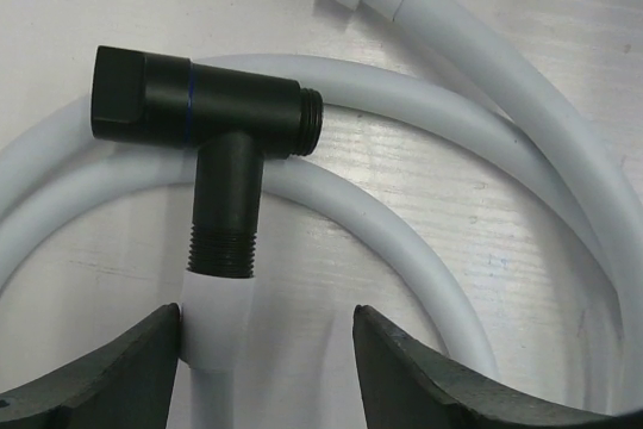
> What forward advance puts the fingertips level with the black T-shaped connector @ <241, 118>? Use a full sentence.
Along the gripper's pointing direction, the black T-shaped connector @ <241, 118> lies ahead of the fingertips by 1.4 inches.
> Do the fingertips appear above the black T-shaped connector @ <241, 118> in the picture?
No.
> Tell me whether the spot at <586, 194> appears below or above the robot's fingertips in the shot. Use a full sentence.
The spot at <586, 194> appears above the robot's fingertips in the shot.
